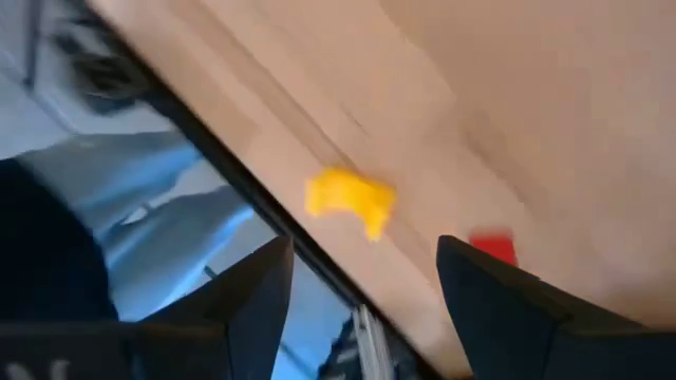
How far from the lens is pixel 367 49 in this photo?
227mm

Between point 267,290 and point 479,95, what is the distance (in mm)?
187

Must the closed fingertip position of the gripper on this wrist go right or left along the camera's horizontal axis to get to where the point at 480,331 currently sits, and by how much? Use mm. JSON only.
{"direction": "right", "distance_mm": 23}

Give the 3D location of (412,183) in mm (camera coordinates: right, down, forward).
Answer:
(56, -3, 254)

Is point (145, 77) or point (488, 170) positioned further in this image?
point (145, 77)

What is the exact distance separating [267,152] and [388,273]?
6.04 inches

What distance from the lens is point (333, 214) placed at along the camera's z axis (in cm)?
30.3

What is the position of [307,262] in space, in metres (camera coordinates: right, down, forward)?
(-0.029, 0.075, 0.340)

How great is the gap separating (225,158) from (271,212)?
68mm

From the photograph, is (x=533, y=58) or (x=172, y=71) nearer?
(x=533, y=58)

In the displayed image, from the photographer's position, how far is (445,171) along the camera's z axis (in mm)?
239

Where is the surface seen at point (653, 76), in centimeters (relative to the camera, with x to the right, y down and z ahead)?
(15.8, -5.5, 16.8)

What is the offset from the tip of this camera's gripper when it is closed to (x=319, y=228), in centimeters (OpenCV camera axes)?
(-2.7, 2.0, 21.0)

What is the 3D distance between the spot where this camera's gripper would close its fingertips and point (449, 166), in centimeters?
14.7

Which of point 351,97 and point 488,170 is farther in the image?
point 351,97

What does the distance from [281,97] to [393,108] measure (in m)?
0.094

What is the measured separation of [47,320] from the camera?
0.334 metres

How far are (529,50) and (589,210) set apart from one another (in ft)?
0.342

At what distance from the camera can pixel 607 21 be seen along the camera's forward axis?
16.7 cm

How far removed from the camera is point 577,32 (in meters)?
0.174

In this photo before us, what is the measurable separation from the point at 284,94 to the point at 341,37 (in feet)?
0.220

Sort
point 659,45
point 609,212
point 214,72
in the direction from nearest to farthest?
1. point 659,45
2. point 609,212
3. point 214,72

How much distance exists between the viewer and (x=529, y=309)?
0.205 ft

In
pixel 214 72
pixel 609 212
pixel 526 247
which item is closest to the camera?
pixel 609 212

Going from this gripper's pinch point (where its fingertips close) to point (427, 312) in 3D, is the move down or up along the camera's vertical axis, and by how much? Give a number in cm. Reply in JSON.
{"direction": "down", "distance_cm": 9.4}

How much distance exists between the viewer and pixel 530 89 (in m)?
0.194

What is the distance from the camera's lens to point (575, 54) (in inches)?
7.02
